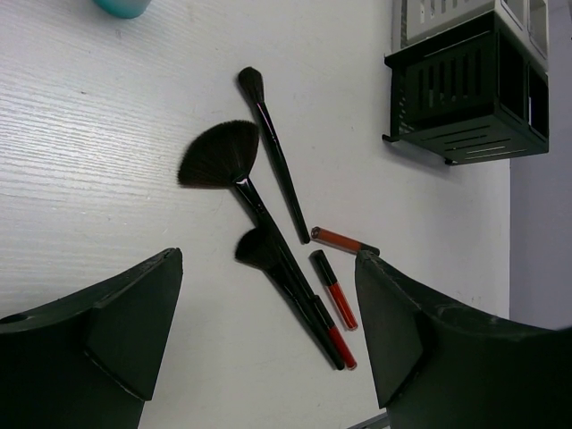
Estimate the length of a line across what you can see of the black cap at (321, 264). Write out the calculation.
Physical size: about 4.1 cm
Endpoints: (315, 251), (332, 285)
Size in pixels = sqrt((332 - 315)^2 + (285 - 251)^2) = 38 px
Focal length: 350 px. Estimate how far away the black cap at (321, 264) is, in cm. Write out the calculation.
Depth = focal length * physical size / size in pixels = 350 * 4.1 / 38 = 37.8 cm
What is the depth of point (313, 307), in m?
0.346
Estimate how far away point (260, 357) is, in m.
0.317
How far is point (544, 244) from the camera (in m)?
0.709
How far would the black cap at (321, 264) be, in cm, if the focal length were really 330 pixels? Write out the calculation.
Depth = focal length * physical size / size in pixels = 330 * 4.1 / 38 = 35.6 cm
